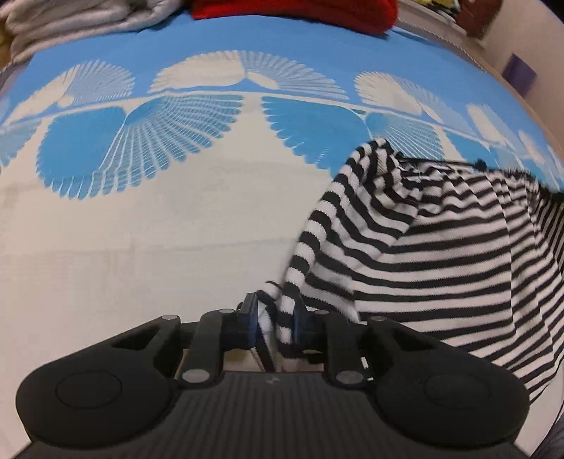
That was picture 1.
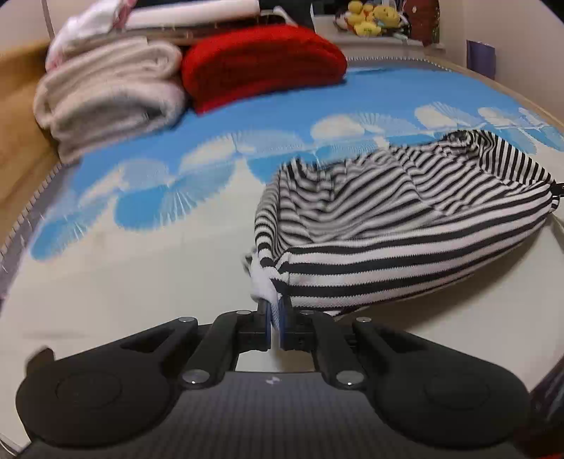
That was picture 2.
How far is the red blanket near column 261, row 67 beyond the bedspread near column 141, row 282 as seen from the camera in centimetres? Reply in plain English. Around 40.0 centimeters deeper.
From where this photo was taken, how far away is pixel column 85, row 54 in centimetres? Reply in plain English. Close to 56.8 centimeters.
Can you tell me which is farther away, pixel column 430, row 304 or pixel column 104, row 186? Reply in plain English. pixel column 104, row 186
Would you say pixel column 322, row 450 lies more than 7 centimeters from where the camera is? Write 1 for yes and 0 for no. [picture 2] 0
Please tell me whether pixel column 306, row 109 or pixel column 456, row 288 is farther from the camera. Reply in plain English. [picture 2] Pixel column 306, row 109 is more distant.
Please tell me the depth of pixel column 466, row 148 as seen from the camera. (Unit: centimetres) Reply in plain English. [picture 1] Depth: 34.5 centimeters.
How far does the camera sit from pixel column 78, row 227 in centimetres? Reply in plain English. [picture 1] Pixel column 78, row 227 sits about 18.4 centimeters away.
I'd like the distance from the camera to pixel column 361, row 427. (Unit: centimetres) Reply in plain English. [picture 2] I'd estimate 4.2 centimeters.
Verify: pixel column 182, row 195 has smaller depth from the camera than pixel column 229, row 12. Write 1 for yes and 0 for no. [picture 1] 1
